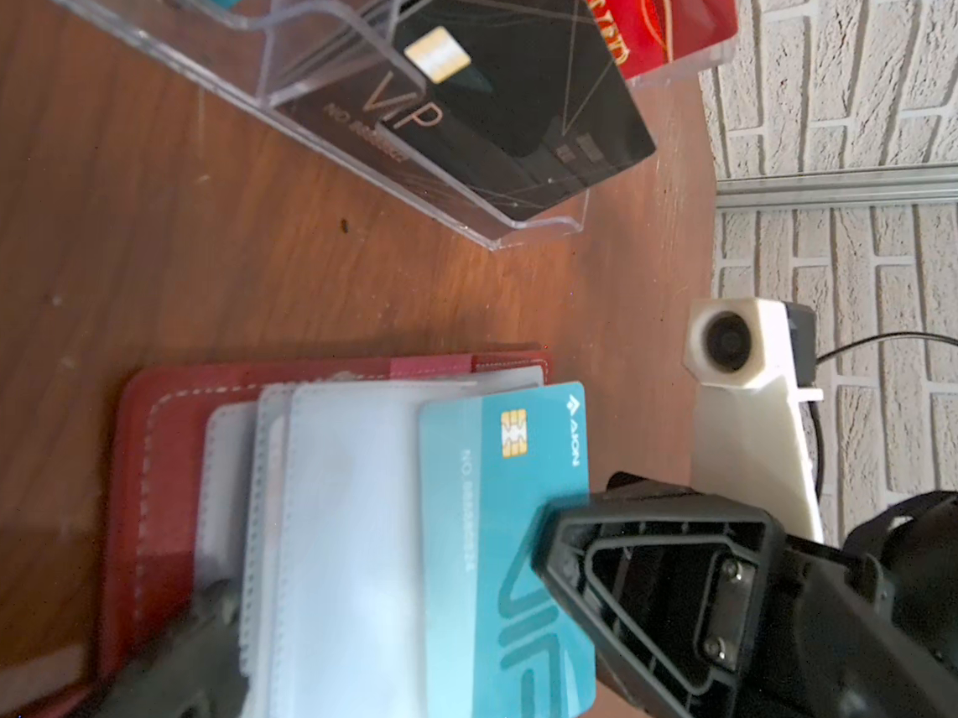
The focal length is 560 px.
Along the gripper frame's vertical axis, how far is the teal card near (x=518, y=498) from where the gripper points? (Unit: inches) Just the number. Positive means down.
1.0
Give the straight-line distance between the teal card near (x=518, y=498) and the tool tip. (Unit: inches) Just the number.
2.1
